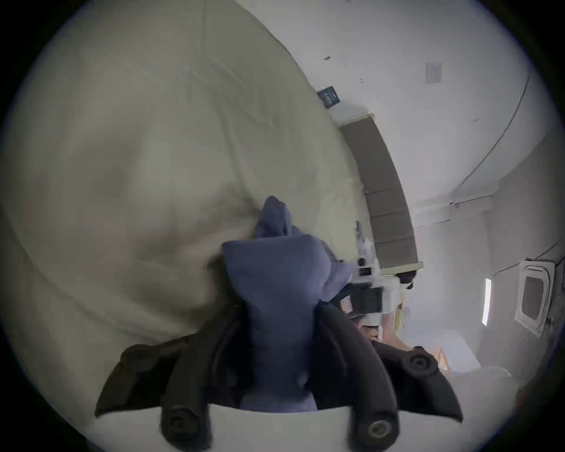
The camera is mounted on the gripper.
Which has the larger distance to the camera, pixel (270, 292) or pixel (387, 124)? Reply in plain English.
Pixel (387, 124) is the farther one.
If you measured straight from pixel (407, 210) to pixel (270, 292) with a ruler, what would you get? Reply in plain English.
Close to 111.4cm.
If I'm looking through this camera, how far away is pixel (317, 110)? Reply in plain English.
Approximately 50.3cm.
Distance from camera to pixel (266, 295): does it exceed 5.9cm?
Yes
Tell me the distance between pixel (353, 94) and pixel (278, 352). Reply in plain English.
roughly 143.8cm
